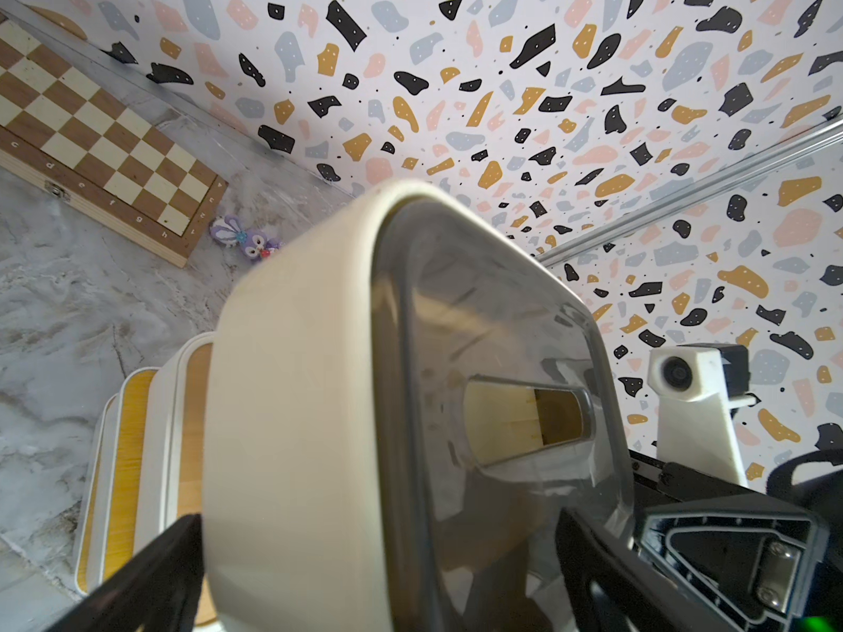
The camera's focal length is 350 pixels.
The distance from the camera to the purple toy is 44.3 cm.
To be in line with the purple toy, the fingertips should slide 19.6 cm left.
